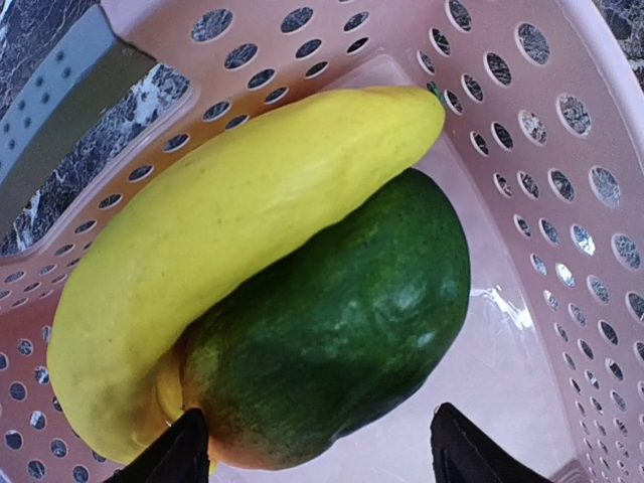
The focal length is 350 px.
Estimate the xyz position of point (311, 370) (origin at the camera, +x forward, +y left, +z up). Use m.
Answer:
(0.075, 0.000, -0.029)

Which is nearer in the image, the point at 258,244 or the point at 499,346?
the point at 258,244

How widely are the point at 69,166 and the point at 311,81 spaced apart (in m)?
0.122

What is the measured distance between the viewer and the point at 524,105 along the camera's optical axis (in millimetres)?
60

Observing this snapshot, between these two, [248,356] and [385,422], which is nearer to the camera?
[248,356]

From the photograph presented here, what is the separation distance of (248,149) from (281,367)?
0.159 ft

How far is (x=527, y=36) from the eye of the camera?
0.046m

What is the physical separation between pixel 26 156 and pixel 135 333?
1.66 inches

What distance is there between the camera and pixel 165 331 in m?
0.067

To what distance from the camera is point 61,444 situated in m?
0.103

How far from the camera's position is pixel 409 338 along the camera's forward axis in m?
0.076

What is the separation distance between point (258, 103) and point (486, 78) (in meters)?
0.063

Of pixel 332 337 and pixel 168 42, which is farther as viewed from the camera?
pixel 332 337

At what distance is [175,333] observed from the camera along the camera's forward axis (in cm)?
7.0

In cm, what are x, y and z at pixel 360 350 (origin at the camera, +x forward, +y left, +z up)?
(7.5, -1.1, -2.4)

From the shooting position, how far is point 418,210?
78 millimetres

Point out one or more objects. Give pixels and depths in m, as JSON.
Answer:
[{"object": "pink basket", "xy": [564, 201], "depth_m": 0.065}, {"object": "yellow banana", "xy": [230, 232], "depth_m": 0.060}]

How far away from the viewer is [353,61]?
0.104 metres
